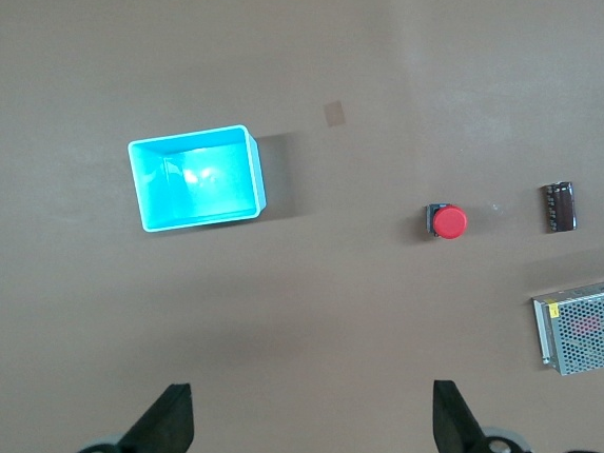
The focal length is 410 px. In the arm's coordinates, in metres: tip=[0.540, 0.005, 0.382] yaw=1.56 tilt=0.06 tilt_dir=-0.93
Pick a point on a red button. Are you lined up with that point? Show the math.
Red button: at (450, 221)
Spot straight below the gripper: (347, 246)
Error right in the picture ≈ 0.122 m
Error up in the picture ≈ 0.038 m
Picture right, in the arm's axes = (cos(yaw), sin(yaw)) = (cos(1.56), sin(1.56)) = (0.011, 1.000)
Picture up, in the arm's axes = (-sin(yaw), cos(yaw)) = (-1.000, 0.011)
Move = error right * picture right + error up * picture up = 0.122 * (0.011, 1.000) + 0.038 * (-1.000, 0.011) = (-0.037, 0.122) m
Goal = tip + move = (0.540, 0.005) + (-0.037, 0.122) = (0.503, 0.127) m
Distance to move = sqrt((-0.037)^2 + 0.122^2) = 0.127 m
Lined up (within 0.02 m)? 0.127 >= 0.02, so no
